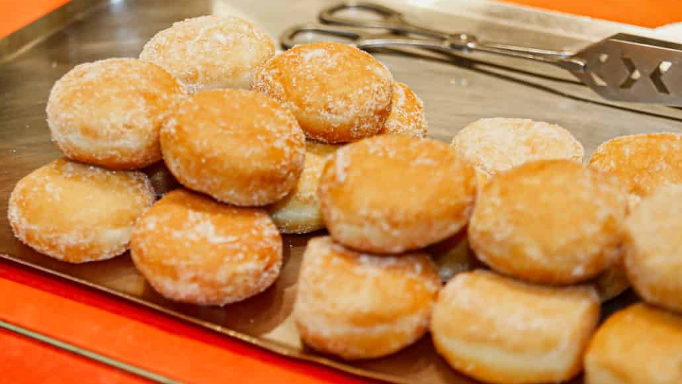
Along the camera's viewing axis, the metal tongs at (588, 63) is 79.6 cm out.
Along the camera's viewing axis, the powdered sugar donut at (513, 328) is 56.0 cm out.
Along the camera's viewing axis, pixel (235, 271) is 60.1 cm out.
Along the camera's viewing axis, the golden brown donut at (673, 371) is 53.7 cm out.
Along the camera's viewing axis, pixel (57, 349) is 60.8 cm out.
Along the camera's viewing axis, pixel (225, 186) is 61.5 cm out.
